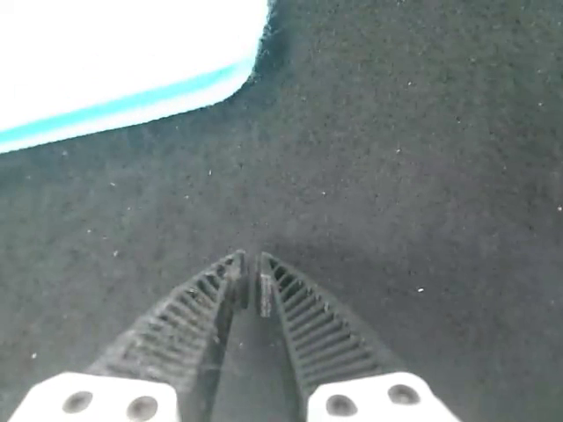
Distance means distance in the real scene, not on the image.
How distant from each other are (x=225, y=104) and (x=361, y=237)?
7.0 cm

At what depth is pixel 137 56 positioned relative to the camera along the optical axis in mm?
141

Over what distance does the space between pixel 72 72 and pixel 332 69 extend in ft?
0.302

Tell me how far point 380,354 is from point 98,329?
9.9 centimetres

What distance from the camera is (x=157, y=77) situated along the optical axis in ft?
0.461

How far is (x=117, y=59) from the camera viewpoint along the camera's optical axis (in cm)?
14.0

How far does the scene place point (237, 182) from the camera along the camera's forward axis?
144 mm

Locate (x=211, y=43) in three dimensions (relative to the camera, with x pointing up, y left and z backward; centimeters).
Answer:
(6.0, 2.8, -14.2)

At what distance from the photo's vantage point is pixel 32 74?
138 millimetres

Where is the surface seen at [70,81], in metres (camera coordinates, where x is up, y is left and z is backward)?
(0.045, 0.076, -0.139)

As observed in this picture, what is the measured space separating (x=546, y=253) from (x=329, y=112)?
0.095 meters

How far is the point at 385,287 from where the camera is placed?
14.3cm

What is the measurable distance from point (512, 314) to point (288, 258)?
83 millimetres

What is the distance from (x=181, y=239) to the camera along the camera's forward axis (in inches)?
5.57

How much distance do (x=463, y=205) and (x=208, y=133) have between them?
0.097 metres

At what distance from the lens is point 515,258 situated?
0.145m

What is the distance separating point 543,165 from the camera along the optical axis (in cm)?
14.8

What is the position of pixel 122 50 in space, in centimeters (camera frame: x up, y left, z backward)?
(5.7, 5.9, -14.1)
